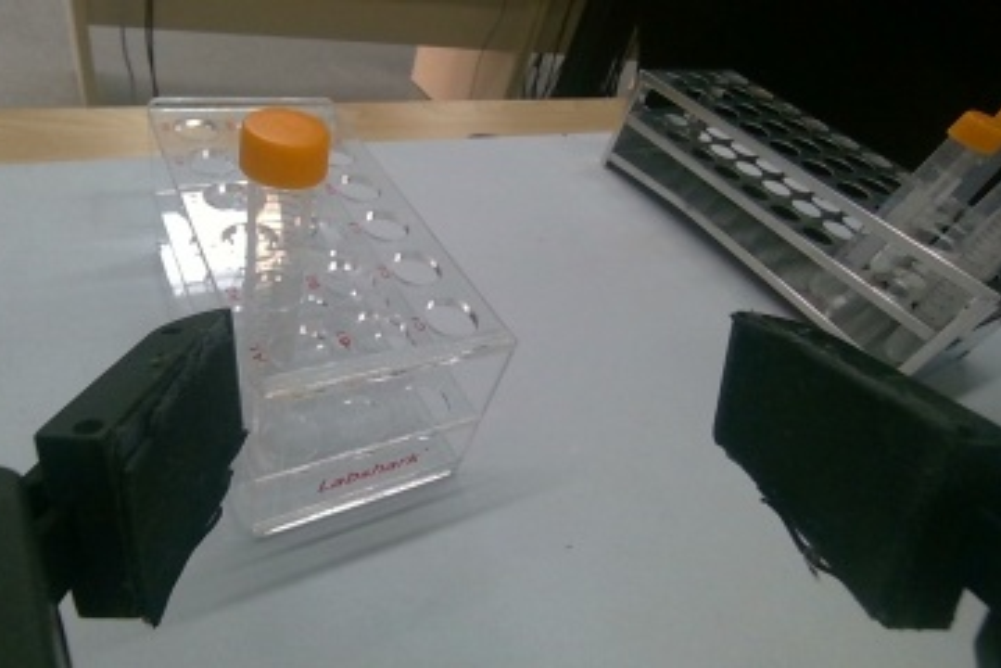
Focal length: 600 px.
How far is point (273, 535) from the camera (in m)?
0.195
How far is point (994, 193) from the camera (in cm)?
31.3
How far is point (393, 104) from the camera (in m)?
0.505
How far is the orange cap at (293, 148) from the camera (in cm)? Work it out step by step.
Real size: about 2.0 cm
Endpoints: (240, 148), (329, 148)
Size in pixels = 329 - 240 = 89 px
Depth = focal length * real size / size in pixels = 600 * 2.0 / 89 = 13.5 cm
